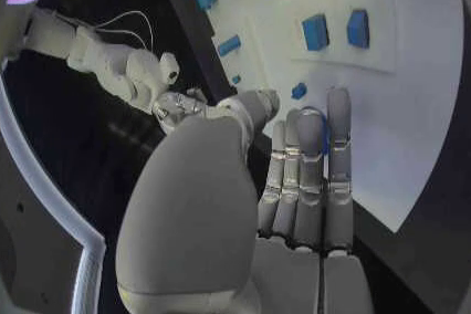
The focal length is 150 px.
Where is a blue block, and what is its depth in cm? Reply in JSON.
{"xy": [315, 32], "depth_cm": 9.7}
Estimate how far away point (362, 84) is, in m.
0.102
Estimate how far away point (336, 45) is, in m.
0.102
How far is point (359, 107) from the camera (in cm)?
11.6
